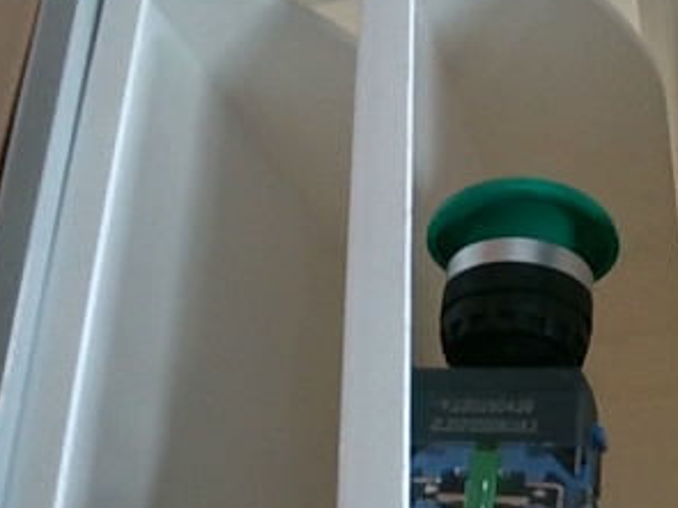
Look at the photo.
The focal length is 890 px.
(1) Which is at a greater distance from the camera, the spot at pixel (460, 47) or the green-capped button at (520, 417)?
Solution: The spot at pixel (460, 47).
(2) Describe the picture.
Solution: A push button with a mushroom-shaped green cap, a silver ring and a black body sits beside pale, tray-like compartments.
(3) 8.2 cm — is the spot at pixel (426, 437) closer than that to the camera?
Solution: No.
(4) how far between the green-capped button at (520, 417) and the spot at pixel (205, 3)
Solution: 14.2 cm.
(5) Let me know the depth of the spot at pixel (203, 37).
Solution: 24.5 cm.
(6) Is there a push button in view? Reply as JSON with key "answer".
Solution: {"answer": "yes"}
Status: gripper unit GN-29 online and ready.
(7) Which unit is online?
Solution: GN-29
